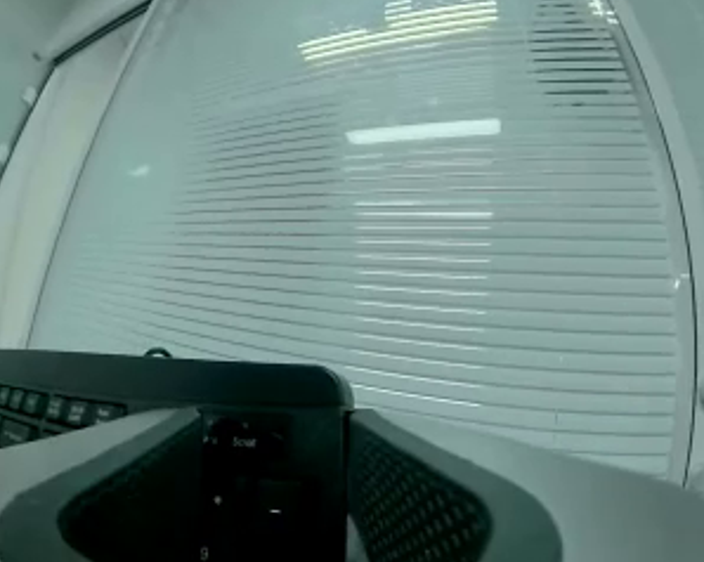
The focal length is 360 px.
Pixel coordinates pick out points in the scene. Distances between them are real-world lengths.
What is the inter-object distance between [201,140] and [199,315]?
0.38 m

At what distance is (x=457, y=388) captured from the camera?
42.3 cm

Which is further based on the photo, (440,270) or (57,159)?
(57,159)

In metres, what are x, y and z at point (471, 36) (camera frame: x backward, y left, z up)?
(-0.529, -0.222, 0.409)

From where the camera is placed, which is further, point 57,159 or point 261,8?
point 57,159

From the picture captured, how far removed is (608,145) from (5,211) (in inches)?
77.97

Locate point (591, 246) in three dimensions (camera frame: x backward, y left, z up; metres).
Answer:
(-0.409, -0.294, 0.034)

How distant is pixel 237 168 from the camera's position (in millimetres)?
613

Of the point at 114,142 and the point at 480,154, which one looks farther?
the point at 114,142

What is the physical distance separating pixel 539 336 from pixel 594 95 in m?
0.35

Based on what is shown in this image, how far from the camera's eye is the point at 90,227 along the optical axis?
70.6 centimetres

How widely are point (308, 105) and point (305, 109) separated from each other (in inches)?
0.42

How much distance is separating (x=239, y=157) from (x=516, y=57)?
1.677 feet

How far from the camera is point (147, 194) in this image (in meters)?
0.67

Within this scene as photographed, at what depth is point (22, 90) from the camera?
1115 mm

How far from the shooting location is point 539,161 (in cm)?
45.0

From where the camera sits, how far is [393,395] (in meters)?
0.44

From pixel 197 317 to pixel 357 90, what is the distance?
0.48 m

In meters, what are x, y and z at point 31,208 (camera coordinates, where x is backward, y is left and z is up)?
(-1.014, 1.222, 0.249)

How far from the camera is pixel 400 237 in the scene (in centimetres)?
49.0

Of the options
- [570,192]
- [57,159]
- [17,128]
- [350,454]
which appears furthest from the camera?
[17,128]

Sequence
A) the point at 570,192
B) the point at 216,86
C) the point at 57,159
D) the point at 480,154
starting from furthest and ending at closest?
the point at 57,159
the point at 216,86
the point at 480,154
the point at 570,192

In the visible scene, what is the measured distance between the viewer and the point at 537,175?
44.8 centimetres
